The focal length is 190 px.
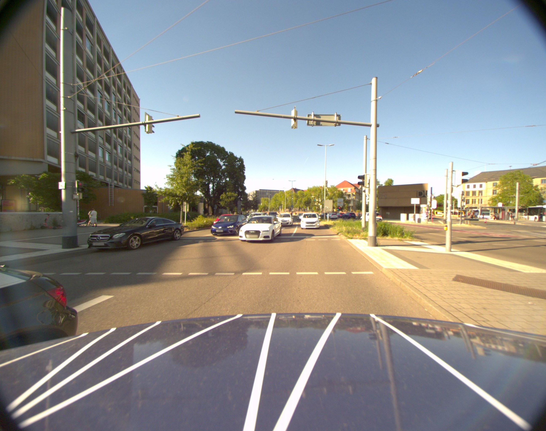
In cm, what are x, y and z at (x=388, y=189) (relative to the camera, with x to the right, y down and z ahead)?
(2578, -642, 4320)

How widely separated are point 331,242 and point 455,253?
4.96 metres

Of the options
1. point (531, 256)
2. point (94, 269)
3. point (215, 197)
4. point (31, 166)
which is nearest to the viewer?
point (94, 269)

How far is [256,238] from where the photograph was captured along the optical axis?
9.42 meters

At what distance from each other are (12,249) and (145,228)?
5.79 metres

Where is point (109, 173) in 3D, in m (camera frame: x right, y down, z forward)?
(-35.69, -9.59, 41.44)

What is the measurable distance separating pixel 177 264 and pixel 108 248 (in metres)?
3.84

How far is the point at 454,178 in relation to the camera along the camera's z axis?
7.39 meters

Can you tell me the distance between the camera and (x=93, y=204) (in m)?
28.6

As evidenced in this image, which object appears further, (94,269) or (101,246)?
(101,246)

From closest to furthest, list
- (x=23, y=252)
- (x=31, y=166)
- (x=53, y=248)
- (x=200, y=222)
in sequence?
(x=23, y=252), (x=53, y=248), (x=200, y=222), (x=31, y=166)

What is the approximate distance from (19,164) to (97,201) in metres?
8.09

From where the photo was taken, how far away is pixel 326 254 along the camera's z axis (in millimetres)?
7664

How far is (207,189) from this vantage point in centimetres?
4781

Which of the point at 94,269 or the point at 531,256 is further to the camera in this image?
the point at 531,256

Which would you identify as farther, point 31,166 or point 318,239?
point 31,166

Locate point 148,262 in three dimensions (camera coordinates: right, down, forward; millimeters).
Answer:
(-4487, 1600, 6843)

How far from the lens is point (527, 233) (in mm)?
15602

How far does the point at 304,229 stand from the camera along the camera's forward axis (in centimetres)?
1743

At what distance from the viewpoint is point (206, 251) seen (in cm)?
858

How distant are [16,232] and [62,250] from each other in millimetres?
9640

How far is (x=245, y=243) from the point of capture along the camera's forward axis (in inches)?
414

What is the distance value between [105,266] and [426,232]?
20.6 meters
